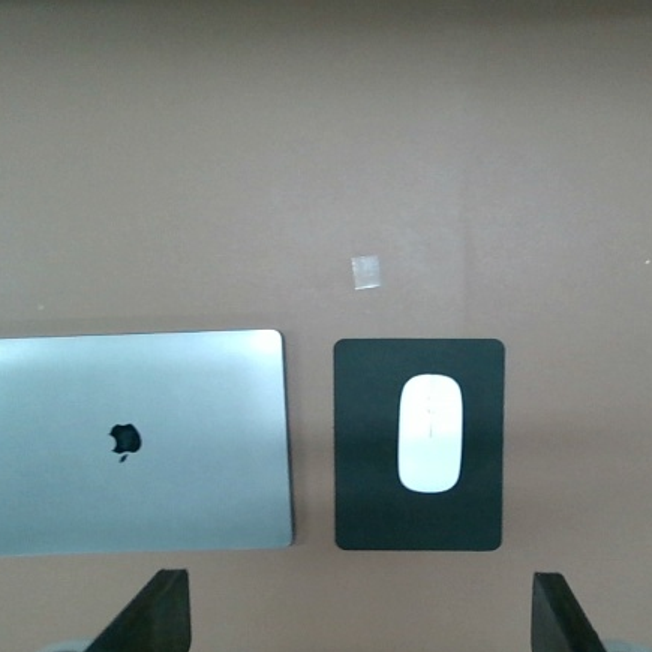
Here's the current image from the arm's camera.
If the mouse at column 427, row 432 were pushed to the right in the image, would it end up nearer the photo's centre? Answer: No.
If a wiper moved rightward across the whole photo, which would it pass later, the laptop at column 126, row 441 or the mouse at column 427, row 432? Answer: The mouse.
